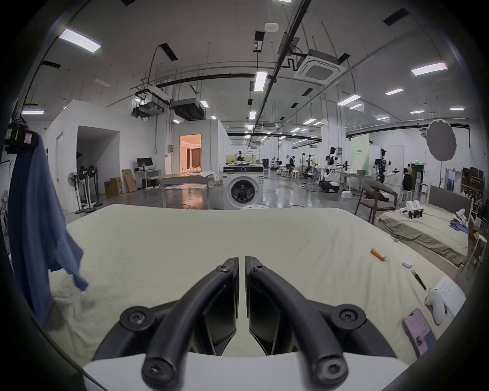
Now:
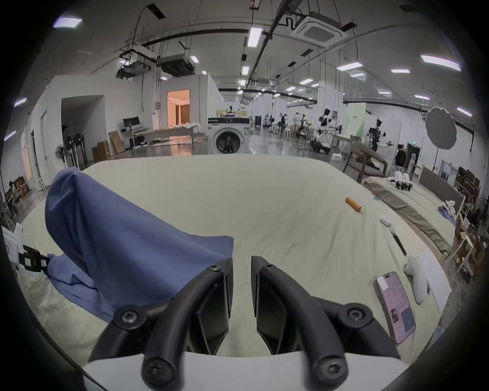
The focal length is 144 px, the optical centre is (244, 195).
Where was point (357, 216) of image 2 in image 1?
[383, 265]
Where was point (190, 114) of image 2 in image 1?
[201, 158]
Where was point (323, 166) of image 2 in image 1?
[341, 215]
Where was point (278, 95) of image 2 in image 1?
[283, 137]
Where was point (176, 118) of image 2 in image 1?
[187, 161]
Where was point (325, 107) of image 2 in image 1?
[330, 145]
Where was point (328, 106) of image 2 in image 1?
[332, 144]
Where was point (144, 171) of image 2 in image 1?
[167, 226]
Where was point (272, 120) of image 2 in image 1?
[279, 162]
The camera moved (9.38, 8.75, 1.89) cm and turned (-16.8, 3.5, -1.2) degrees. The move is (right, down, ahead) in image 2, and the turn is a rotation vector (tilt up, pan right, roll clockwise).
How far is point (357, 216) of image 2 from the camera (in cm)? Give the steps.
In image 1: (383, 265)
Lens distortion: too large to triangulate
Depth ≈ 38.2 cm
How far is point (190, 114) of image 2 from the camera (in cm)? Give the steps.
In image 1: (201, 158)
Lens distortion: too large to triangulate
Depth ≈ 578.7 cm
